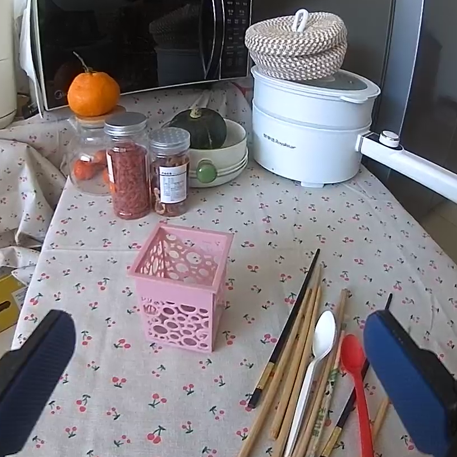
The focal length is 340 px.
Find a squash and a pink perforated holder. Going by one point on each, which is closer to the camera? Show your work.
Squash: at (211, 145), depth: about 54.6 cm
Pink perforated holder: at (182, 291), depth: about 27.3 cm
Compare the depths: 27.3 < 54.6
Answer: pink perforated holder
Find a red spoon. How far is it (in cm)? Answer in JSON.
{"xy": [362, 413], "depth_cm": 25.1}
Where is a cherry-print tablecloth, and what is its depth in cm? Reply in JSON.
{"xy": [144, 424], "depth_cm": 25.4}
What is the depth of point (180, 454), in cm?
23.4
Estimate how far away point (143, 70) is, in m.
0.613
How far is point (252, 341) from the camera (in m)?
0.337
